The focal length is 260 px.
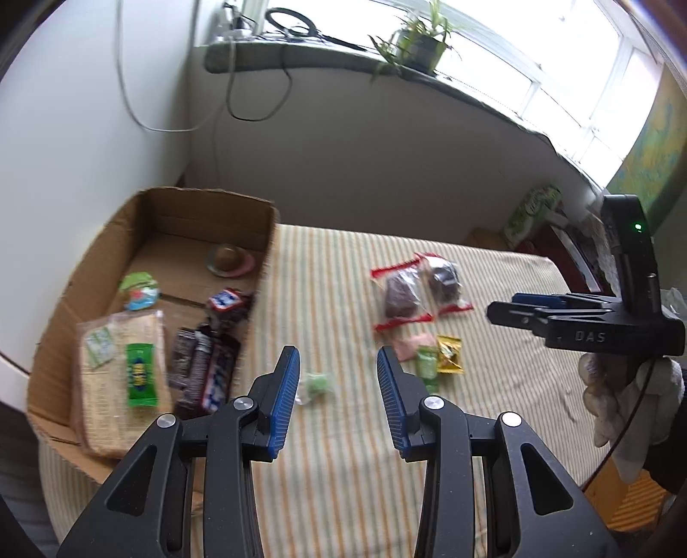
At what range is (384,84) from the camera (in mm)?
463

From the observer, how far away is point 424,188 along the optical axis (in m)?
0.725

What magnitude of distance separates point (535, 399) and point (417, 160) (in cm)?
63.2

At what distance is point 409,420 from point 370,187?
0.717 metres

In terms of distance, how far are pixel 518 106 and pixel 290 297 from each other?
181.4 cm

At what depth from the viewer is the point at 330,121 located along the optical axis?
21.05 inches

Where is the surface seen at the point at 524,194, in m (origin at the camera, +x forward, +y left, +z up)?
(0.749, -0.682, 0.336)

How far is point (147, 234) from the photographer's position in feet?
0.791

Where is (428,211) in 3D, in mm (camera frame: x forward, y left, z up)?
(805, -296, 242)

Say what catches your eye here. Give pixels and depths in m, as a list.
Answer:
- green candy [319,385]: 0.199 m
- striped bench [344,275]: 0.282 m

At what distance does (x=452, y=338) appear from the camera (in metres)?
0.261

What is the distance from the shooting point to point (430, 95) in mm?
484

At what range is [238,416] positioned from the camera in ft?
0.229

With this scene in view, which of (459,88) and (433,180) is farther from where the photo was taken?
(433,180)

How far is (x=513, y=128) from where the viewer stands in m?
0.539

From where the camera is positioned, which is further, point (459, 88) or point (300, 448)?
point (459, 88)

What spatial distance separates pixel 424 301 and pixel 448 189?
0.597 m

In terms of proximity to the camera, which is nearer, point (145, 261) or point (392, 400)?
point (392, 400)
